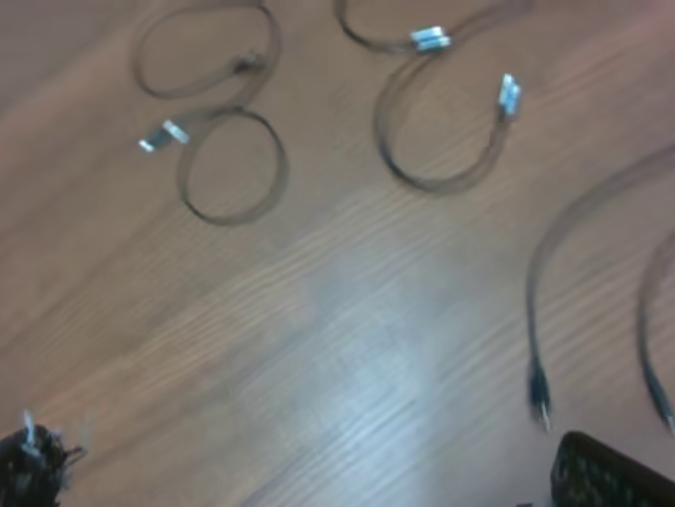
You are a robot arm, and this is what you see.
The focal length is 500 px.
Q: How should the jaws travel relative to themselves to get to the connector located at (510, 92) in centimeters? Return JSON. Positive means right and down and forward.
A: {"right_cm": 17.5, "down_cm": -3.3, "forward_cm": 40.7}
